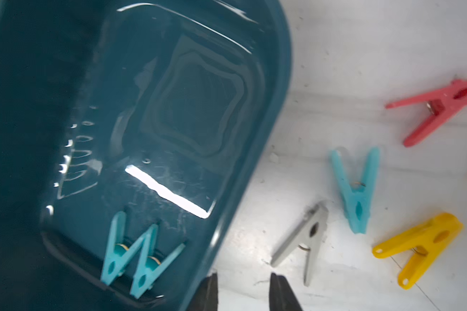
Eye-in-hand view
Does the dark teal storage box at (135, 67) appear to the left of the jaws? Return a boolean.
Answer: true
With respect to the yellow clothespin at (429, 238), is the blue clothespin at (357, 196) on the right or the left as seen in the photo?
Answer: left
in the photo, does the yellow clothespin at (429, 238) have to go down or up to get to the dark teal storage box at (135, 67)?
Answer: up
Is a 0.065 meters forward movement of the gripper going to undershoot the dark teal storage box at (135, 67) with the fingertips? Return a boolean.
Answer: true
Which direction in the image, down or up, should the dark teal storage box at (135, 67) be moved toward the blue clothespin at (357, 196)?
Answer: down
